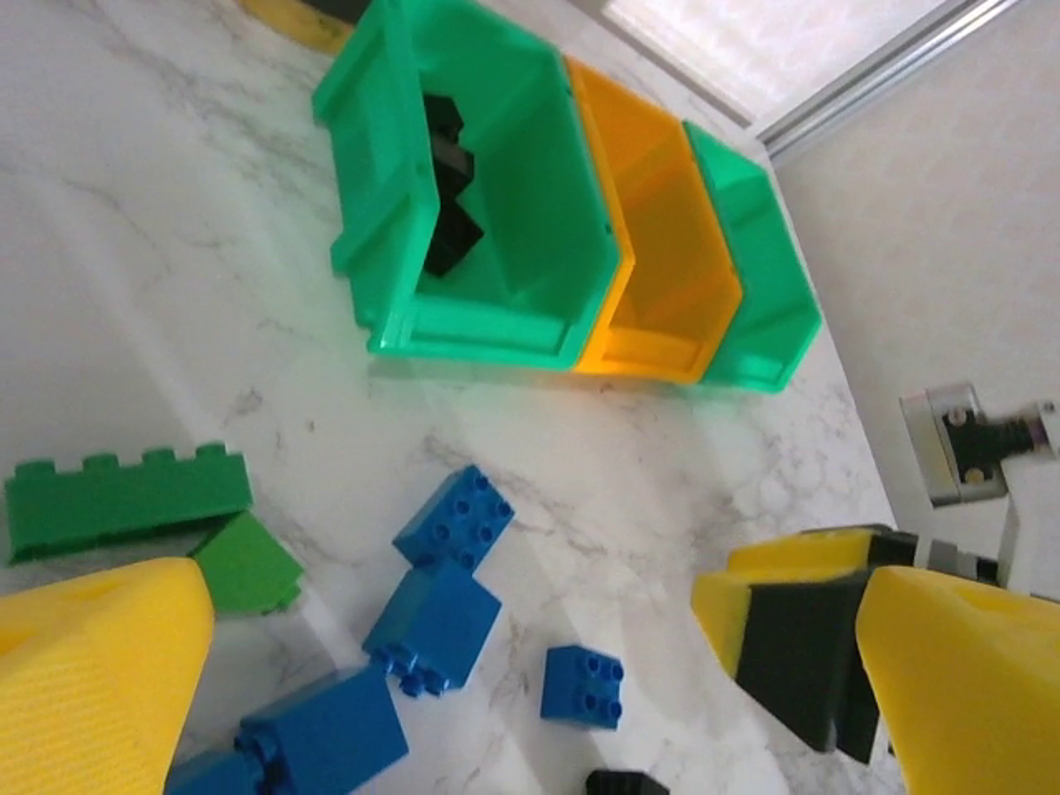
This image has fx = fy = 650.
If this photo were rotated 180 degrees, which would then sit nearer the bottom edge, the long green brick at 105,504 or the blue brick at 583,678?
the long green brick
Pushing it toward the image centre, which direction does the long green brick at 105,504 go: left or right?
right
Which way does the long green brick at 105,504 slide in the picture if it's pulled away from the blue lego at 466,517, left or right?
left
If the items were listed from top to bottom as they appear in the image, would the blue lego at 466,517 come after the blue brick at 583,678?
no
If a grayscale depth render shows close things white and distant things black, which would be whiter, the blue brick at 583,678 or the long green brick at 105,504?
the long green brick
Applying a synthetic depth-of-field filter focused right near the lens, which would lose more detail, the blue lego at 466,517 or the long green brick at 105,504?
the blue lego
